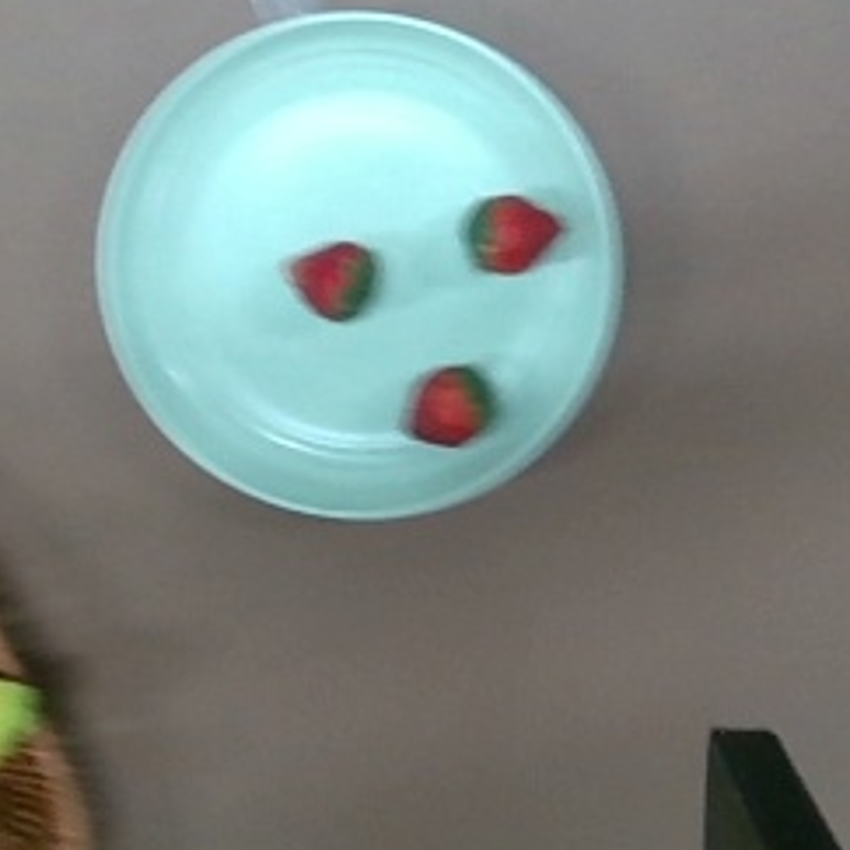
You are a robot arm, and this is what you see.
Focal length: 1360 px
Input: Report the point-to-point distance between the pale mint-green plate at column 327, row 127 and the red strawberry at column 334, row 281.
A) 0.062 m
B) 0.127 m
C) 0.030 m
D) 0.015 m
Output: A
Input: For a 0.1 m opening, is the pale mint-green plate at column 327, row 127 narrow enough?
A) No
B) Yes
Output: A
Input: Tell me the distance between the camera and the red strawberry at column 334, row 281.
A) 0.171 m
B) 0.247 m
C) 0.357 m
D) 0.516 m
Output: D
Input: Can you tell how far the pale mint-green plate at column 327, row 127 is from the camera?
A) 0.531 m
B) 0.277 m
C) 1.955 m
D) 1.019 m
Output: A
